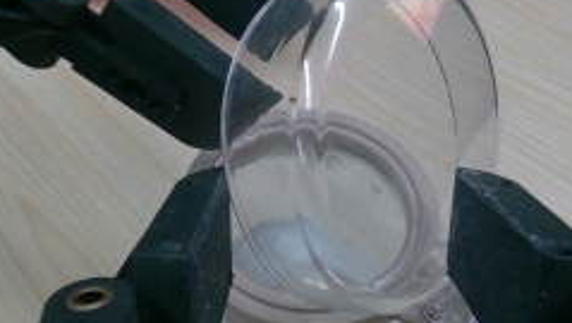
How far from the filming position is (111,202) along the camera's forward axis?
0.264 metres

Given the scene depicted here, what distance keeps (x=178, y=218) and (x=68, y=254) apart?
7.53 inches

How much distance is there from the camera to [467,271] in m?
0.091

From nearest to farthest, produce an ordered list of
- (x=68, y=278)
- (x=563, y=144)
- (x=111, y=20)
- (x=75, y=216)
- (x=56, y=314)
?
(x=56, y=314) → (x=111, y=20) → (x=68, y=278) → (x=75, y=216) → (x=563, y=144)

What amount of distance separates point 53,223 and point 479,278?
0.222 m

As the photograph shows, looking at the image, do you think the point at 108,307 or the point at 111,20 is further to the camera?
the point at 111,20

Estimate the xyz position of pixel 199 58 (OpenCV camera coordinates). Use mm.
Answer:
(-17, -21, 106)

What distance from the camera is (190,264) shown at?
0.218ft

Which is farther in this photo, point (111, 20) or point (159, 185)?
point (159, 185)

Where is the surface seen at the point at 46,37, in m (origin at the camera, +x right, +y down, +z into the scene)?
(-0.046, -0.024, 0.101)

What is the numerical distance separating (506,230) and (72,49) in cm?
8.6

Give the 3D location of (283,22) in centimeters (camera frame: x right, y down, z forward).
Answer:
(0.0, -2.9, 11.1)

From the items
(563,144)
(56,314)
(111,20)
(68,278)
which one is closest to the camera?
(56,314)

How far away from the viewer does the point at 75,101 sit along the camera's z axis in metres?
0.306

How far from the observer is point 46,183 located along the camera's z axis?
26.9cm

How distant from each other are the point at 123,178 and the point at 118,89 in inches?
6.85

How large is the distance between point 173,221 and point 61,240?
7.78 inches

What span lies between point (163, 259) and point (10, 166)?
0.246m

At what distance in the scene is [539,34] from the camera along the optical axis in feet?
1.213

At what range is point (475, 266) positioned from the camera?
8.8cm

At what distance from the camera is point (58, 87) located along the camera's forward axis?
312 millimetres

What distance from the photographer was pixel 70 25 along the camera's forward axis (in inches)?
3.93

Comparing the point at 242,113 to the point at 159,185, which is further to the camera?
the point at 159,185
